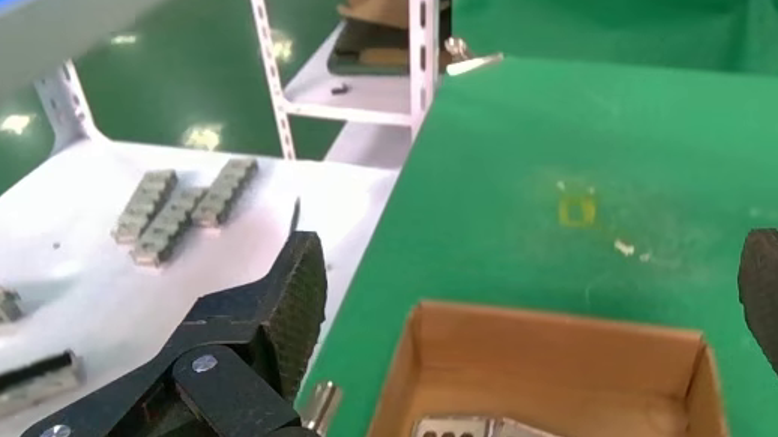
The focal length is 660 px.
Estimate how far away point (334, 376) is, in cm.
41.9
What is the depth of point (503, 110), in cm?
69.4
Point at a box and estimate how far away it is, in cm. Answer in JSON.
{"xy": [604, 380], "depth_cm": 40.9}
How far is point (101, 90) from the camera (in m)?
2.227
